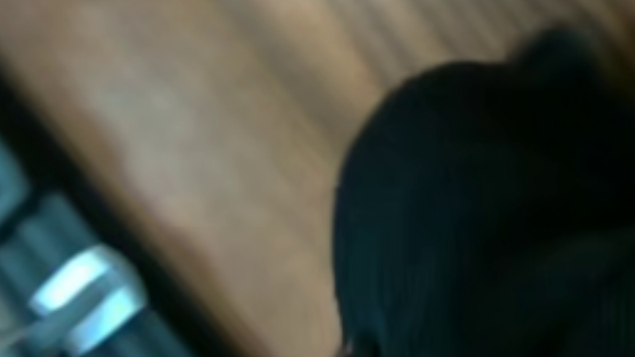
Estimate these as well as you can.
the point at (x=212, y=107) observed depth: 25.9 centimeters.
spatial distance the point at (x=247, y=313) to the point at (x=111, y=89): 8.9 centimeters.
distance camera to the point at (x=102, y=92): 27.7 centimeters.
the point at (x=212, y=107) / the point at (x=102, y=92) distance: 4.3 centimeters.
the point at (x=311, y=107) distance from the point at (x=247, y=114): 2.3 centimeters.
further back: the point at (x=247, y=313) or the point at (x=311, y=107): The point at (x=247, y=313).
